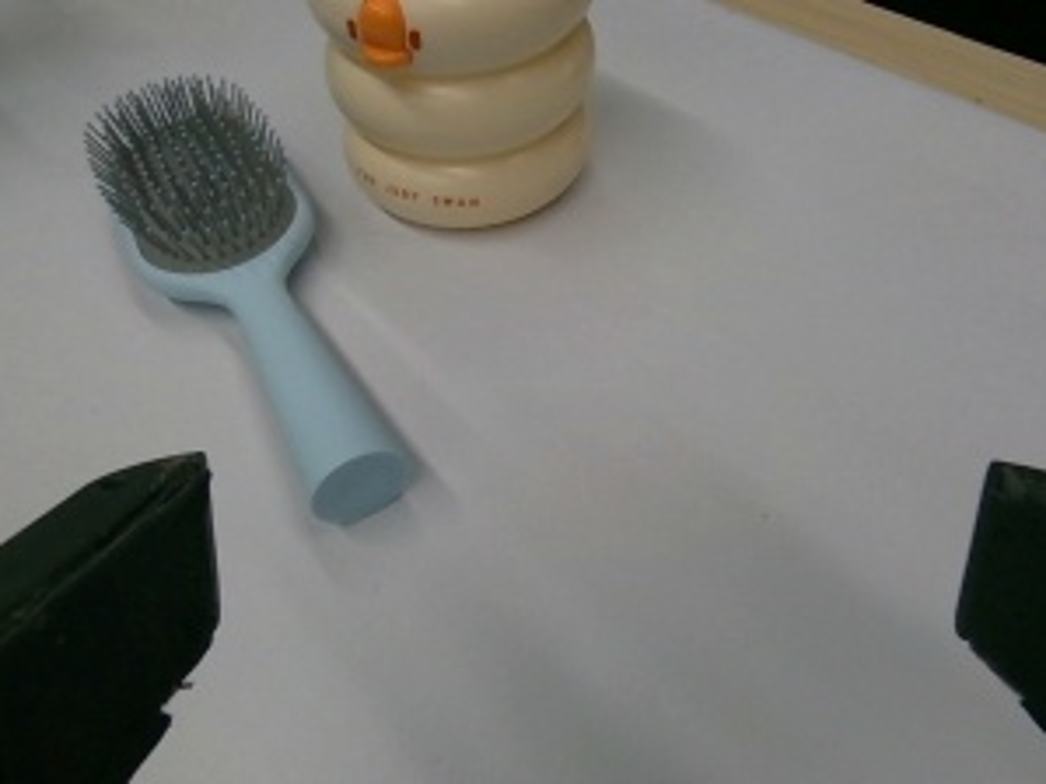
- The gripper's maximum opening is 0.057m. Is the handle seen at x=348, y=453 narrow enough to go between the fingers? Return JSON.
- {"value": true}
- Which way must the handle move to be centred horizontally in the photo, right or left? Return JSON.
- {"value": "right"}
- Horizontally speaking, does the pale blue oval hairbrush need to move left or right to be in the middle of the image? Return JSON.
- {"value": "right"}
- Regarding the picture, is the handle down or up from the pale blue oval hairbrush? Return JSON.
- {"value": "down"}
